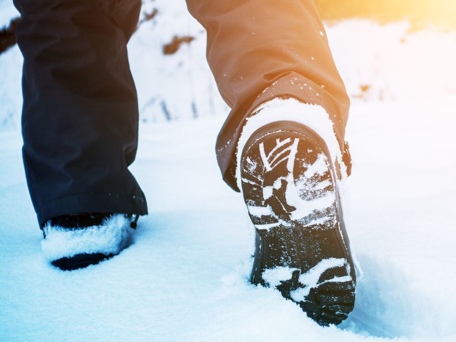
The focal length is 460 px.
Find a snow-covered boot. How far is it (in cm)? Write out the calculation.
Position in the image: (298, 219)
Edges: (272, 123), (325, 324)
Size in pixels = sqrt((325 - 272)**2 + (324 - 123)**2) = 208 px
Real size ~ 24.0 cm
Distance from the camera = focal length * real size / size in pixels = 460 * 24.0 / 208 = 53.1 cm
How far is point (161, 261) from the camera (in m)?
0.668
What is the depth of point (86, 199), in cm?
67.8
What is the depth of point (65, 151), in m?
0.701
